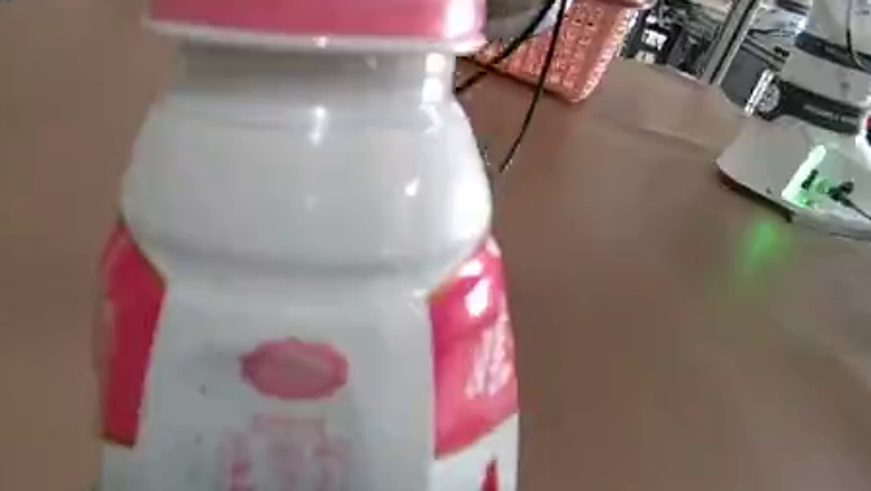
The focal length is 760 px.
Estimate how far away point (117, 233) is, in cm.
8.5
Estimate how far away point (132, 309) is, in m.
0.080
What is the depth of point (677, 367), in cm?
54.8
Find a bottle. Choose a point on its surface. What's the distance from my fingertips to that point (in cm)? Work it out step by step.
Where the fingertips would meet: pixel (311, 451), depth ≈ 15.6 cm
Bottle: pixel (309, 294), depth ≈ 7.6 cm
Ahead = object depth − fingertip depth = 7.6 − 15.6 = -8.0 cm
Right of the fingertips ≈ 0.4 cm
Down from the fingertips ≈ -4.2 cm
Straight-line distance = √(ahead² + right² + down²) = √((-8.0)² + 0.4² + (-4.2)²) = 9.0 cm
